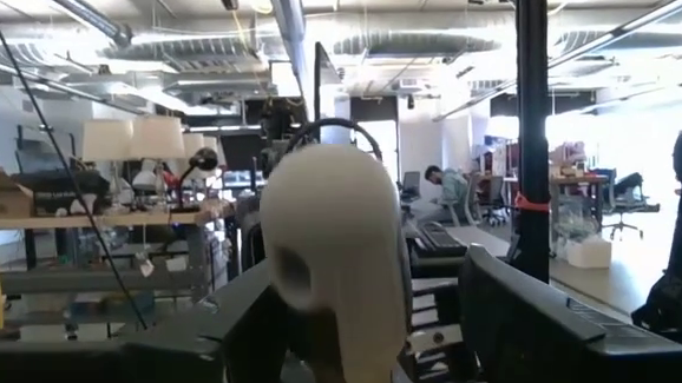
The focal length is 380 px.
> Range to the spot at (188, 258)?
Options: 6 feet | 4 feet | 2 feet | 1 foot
6 feet
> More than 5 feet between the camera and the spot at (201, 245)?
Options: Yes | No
Yes
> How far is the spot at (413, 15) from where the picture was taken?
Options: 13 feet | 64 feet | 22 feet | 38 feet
13 feet
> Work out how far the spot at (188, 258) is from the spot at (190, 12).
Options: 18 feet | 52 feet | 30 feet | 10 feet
10 feet
